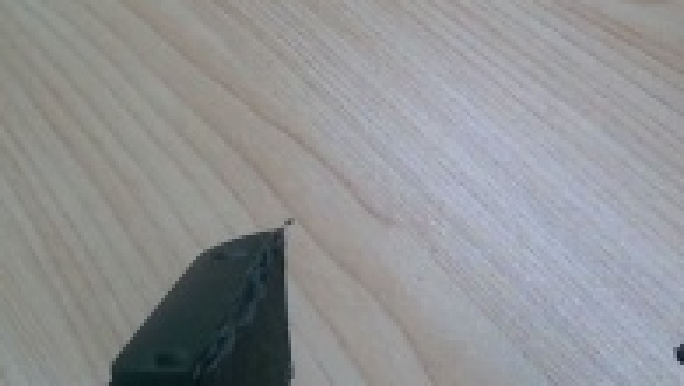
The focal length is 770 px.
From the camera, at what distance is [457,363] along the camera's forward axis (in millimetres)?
170

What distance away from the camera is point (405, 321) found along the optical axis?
0.179 meters

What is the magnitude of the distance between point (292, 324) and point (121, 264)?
2.13 inches

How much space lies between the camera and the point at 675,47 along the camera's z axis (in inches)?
7.47

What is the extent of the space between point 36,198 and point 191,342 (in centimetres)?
17.7

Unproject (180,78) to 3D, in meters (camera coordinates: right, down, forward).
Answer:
(-0.047, -0.033, 0.236)

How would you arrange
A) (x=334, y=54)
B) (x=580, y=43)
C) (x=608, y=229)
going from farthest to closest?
1. (x=334, y=54)
2. (x=580, y=43)
3. (x=608, y=229)

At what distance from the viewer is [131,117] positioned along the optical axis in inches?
9.22

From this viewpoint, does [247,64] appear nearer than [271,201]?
No

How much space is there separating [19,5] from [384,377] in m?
0.185

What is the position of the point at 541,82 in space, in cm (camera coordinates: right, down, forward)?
(5.2, -2.9, 19.7)

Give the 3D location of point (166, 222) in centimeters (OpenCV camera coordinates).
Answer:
(-4.7, 0.8, 21.3)

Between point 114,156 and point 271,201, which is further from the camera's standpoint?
point 114,156

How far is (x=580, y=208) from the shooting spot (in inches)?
7.01

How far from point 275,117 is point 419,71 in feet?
0.138

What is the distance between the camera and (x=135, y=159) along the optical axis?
227 millimetres

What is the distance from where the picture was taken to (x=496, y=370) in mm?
167

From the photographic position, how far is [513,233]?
0.592ft

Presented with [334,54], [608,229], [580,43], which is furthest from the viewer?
[334,54]

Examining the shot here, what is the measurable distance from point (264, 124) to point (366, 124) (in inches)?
1.17

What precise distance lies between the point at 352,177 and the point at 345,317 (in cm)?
3.8

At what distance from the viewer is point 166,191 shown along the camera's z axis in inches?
8.59

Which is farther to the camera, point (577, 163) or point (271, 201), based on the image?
point (271, 201)
